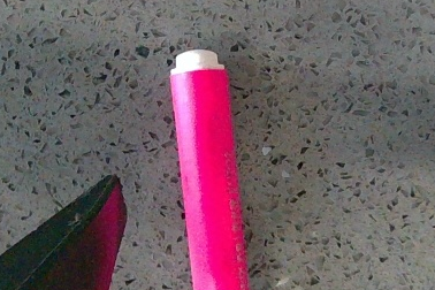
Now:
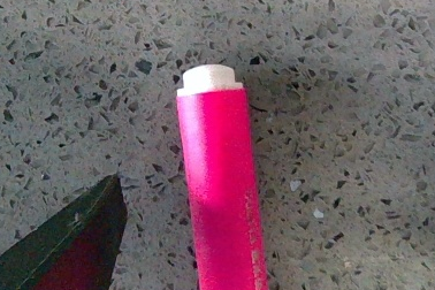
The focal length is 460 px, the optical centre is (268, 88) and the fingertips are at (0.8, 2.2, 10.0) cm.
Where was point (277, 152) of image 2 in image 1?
[252, 123]
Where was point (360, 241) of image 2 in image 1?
[319, 196]
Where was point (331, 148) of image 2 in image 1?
[296, 120]
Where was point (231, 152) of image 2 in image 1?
[214, 122]
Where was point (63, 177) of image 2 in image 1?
[74, 142]
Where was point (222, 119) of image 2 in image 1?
[207, 94]
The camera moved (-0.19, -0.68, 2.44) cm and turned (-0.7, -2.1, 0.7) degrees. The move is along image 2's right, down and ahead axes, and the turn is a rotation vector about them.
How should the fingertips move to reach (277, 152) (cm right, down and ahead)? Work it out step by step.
Same point in image 1: (252, 123)
Lens distortion: small
With the camera's turn undone = (252, 123) rotated by (0.7, 2.1, -0.7) degrees = (269, 117)
Parallax in y = 117 - 152 = -35 px
Pixels from centre = 117 - 88 = 29 px
Depth = (focal length · move down - pixels from centre · move ahead) / parallax = (460 · (-0.68) - 29 · 2.44) / (-35) = (-312.8 - 70.76) / (-35) = -383.56 / (-35) = 11.0 cm
Right of the camera = (x - centre x) · depth / focal length = (277 - 268) · 11.0 / 460 = 0.2 cm
Down from the camera = (y - centre y) · depth / focal length = (152 - 88) · 11.0 / 460 = 1.5 cm
Offset = (right, down, depth) - fingertips = (0.2, 1.5, 11.0) - (0.8, 2.2, 10.0) = (-0.6, -0.7, 1.0) cm
Between the fingers? maybe
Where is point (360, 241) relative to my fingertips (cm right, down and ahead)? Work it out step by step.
Same point in image 1: (319, 196)
Lens distortion: small
With the camera's turn undone = (319, 196) rotated by (0.7, 2.1, -0.7) degrees = (337, 190)
Parallax in y = 190 - 241 = -51 px
Pixels from centre = 190 - 88 = 102 px
Depth = (focal length · move down - pixels from centre · move ahead) / parallax = (460 · (-0.68) - 102 · 2.44) / (-51) = (-312.8 - 248.88) / (-51) = -561.68 / (-51) = 11.0 cm
Right of the camera = (x - centre x) · depth / focal length = (360 - 268) · 11.0 / 460 = 2.2 cm
Down from the camera = (y - centre y) · depth / focal length = (241 - 88) · 11.0 / 460 = 3.7 cm
Offset = (right, down, depth) - fingertips = (2.2, 3.7, 11.0) - (0.8, 2.2, 10.0) = (1.4, 1.5, 1.0) cm
Between the fingers? maybe
